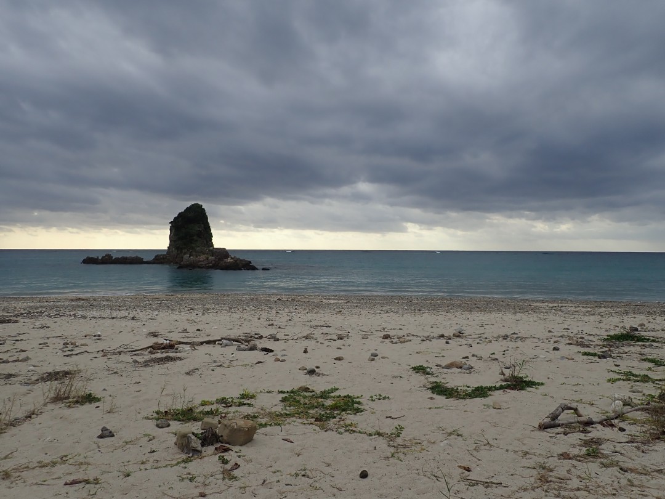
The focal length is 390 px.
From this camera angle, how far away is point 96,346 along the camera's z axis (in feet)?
40.2

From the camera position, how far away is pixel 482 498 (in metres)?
4.33

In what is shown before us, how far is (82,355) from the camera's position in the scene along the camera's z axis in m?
11.1

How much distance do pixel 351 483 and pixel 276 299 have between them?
2776cm

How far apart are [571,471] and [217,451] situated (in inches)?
180

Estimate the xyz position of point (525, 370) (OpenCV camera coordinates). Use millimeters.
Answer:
(4773, 2992, 9617)

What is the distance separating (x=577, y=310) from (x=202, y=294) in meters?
31.2

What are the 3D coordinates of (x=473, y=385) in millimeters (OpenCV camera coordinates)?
(3080, 2972, 8477)

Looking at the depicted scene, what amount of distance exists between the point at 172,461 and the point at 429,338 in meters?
10.6

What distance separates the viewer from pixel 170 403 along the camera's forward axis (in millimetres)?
7367

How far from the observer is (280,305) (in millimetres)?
26812

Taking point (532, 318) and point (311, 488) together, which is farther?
point (532, 318)

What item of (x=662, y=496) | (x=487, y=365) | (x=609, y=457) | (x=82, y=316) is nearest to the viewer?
(x=662, y=496)

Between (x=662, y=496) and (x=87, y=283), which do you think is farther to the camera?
(x=87, y=283)

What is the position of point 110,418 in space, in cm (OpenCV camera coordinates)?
(-378, 288, 662)

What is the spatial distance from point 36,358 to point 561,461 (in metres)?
12.5

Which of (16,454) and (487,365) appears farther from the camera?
(487,365)

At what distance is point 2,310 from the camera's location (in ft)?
75.2

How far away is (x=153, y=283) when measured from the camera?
52.9 m

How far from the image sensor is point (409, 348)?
40.2 ft

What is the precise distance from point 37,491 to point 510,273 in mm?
81413

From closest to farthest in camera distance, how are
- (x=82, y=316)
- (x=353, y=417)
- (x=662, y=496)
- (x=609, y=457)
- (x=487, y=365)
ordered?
(x=662, y=496)
(x=609, y=457)
(x=353, y=417)
(x=487, y=365)
(x=82, y=316)

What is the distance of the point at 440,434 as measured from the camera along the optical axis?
237 inches
